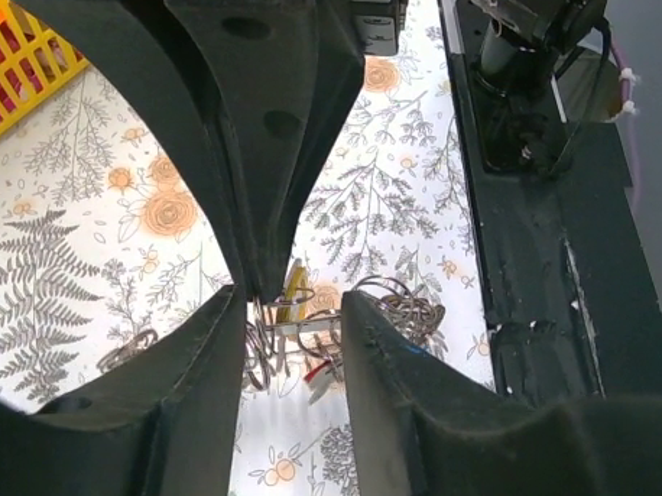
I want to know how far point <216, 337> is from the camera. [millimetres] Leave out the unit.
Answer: 106
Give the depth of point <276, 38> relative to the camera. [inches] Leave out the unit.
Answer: 3.5
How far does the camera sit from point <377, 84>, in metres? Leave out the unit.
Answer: 0.503
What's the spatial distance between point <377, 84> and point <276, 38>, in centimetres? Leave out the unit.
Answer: 43.0
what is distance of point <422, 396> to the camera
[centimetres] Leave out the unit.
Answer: 8.0
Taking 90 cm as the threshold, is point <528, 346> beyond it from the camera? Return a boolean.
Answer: false
